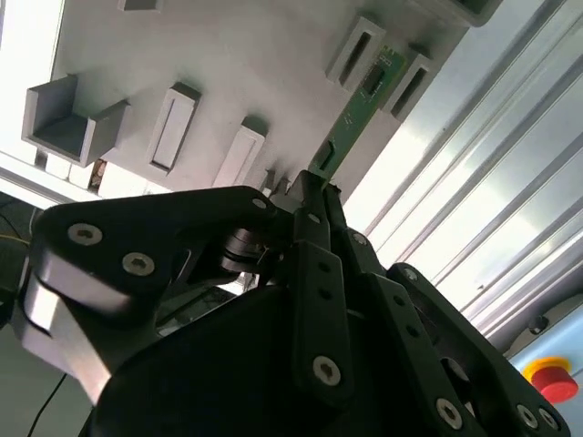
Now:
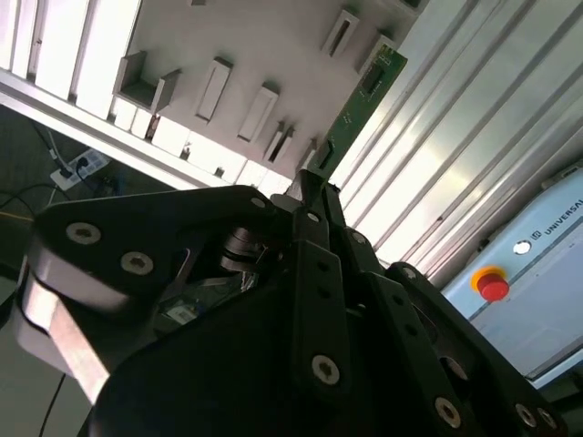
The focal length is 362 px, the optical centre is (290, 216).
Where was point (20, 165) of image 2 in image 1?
out of view
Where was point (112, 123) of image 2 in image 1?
[42, 168]
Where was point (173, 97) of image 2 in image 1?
[120, 137]
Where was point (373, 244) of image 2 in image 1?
hidden
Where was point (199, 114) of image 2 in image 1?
[156, 161]
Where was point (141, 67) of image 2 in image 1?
[71, 97]
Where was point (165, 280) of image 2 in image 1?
on the gripper
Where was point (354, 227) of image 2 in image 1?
hidden
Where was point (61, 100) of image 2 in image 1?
out of view
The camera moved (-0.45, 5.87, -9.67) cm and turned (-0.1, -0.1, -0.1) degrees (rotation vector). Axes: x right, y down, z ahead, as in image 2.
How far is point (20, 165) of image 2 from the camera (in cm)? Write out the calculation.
In image 1: out of view, so can't triangulate
Depth by eye ≈ 130.8 cm
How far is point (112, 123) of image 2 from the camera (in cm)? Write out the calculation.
In image 1: (42, 168)
Lens distortion: small
Without the rotation = (42, 168) rotated by (0.1, 0.1, 0.1) degrees = (43, 167)
Disparity in x = 43 - 112 = -69 px
Pixels from centre = 43 - 290 = -247 px
Depth = (focal length × move right - pixels from centre × move ahead) / disparity = (362 × (-0.45) - (-247) × (-9.67)) / (-69) = (-162.9 - 2388.49) / (-69) = -2551.39 / (-69) = 37.0 cm
